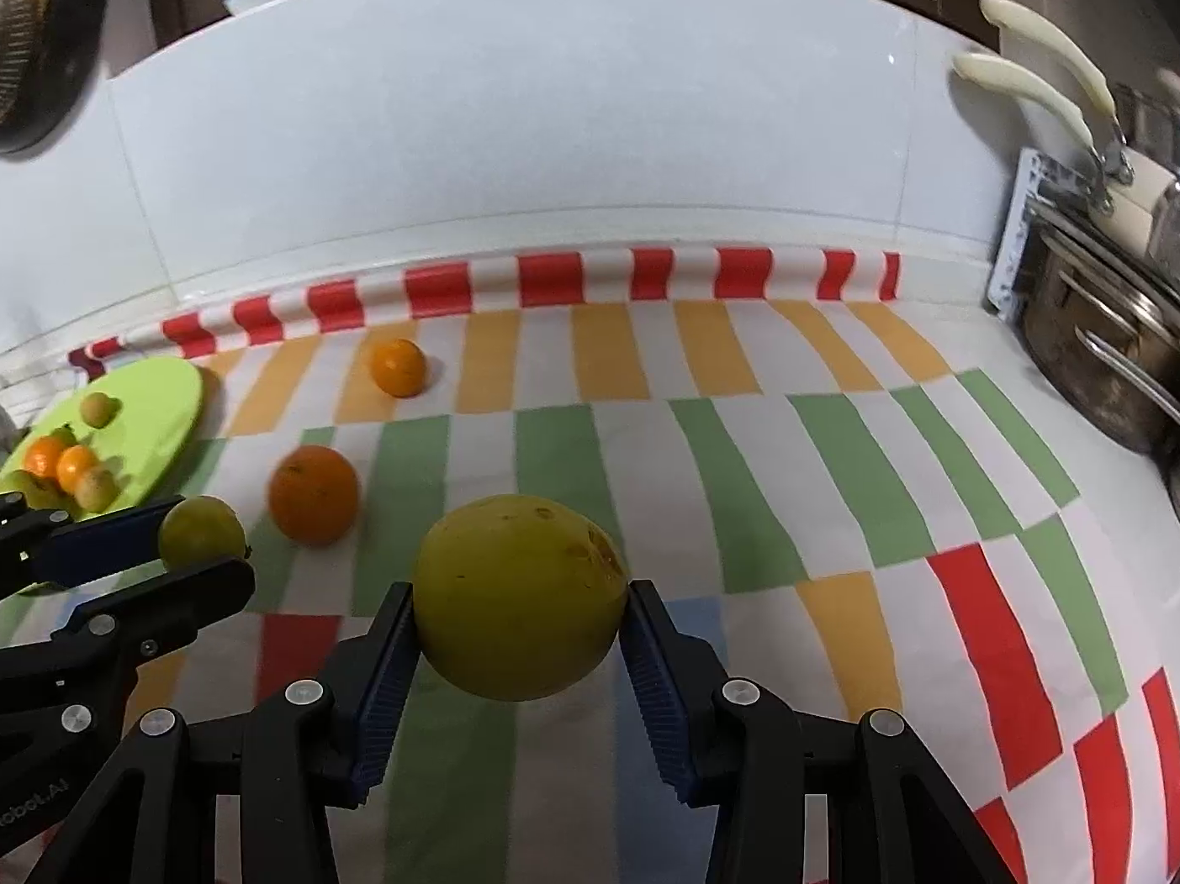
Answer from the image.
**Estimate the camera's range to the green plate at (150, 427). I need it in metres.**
0.282 metres

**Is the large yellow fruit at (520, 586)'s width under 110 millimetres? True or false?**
True

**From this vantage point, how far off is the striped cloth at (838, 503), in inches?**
7.8 inches

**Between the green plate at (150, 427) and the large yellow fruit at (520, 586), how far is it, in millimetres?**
310 millimetres

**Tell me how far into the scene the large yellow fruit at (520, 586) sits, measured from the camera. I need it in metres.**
0.099 metres

